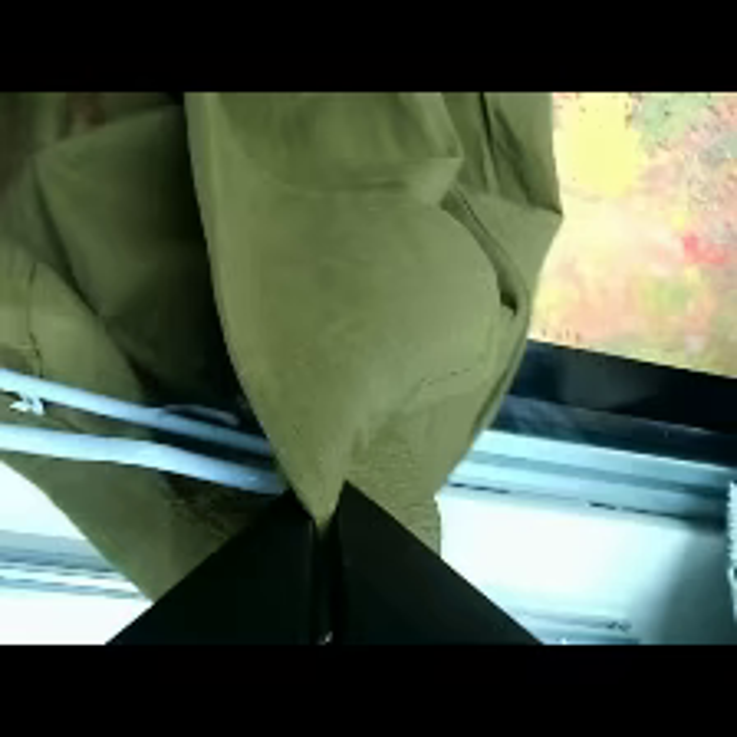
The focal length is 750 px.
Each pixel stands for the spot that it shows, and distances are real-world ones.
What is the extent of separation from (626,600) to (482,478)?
17.6 cm

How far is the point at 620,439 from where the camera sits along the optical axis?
1.806ft

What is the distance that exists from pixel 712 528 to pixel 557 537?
127mm

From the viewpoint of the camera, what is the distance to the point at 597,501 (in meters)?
0.57

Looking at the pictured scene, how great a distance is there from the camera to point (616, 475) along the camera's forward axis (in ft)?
1.83

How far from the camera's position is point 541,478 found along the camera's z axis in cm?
54.7

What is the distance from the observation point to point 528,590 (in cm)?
58.3

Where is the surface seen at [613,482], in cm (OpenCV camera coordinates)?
(21.8, 5.4, 56.0)

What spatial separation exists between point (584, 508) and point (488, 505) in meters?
0.08

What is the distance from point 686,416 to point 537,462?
11.3cm

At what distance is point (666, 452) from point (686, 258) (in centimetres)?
16.6

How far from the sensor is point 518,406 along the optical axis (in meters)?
0.52

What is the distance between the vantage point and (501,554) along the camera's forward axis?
22.35 inches

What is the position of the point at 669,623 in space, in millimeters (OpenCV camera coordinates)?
(285, 175, 617)

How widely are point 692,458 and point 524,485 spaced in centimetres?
13.1

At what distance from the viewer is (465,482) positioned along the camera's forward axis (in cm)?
54.0

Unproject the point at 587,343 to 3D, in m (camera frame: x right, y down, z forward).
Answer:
(0.168, -0.041, 0.474)

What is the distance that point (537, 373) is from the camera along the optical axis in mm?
511
